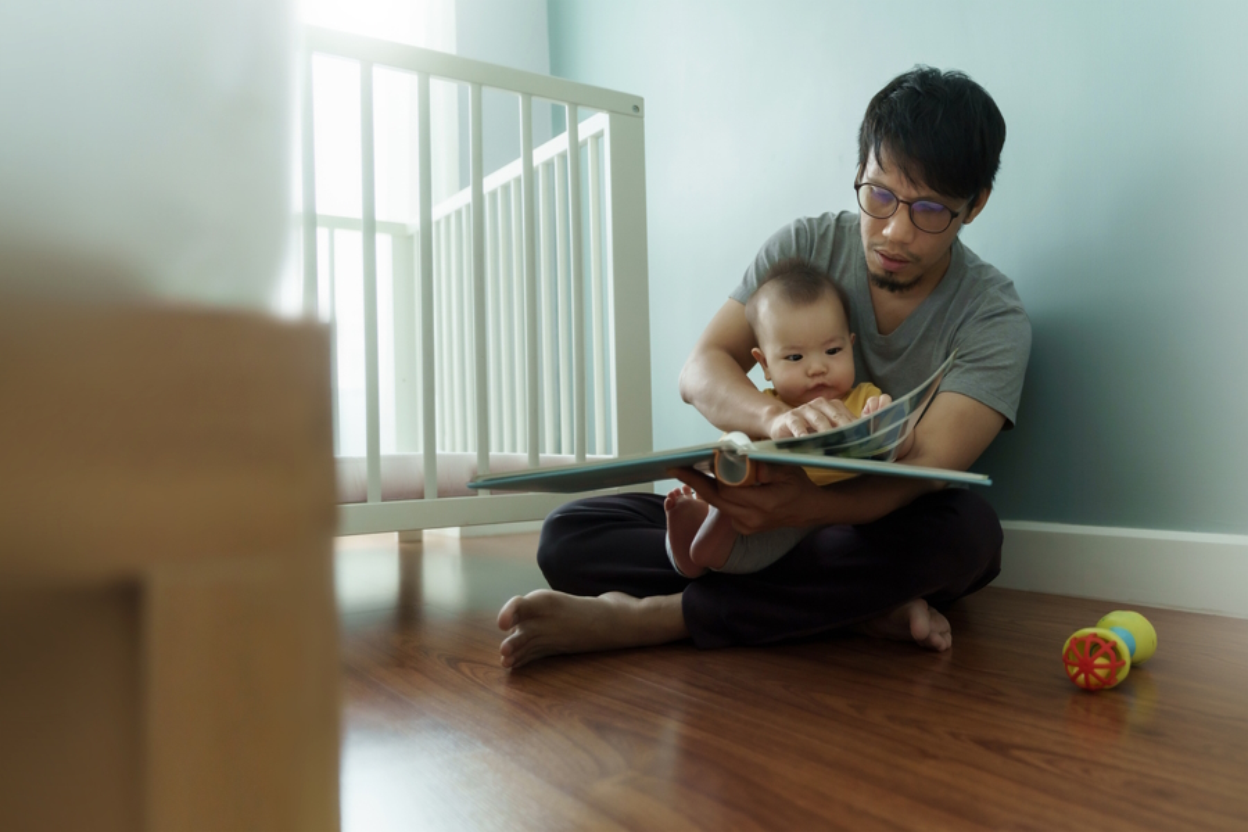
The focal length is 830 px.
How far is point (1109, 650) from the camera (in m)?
0.729
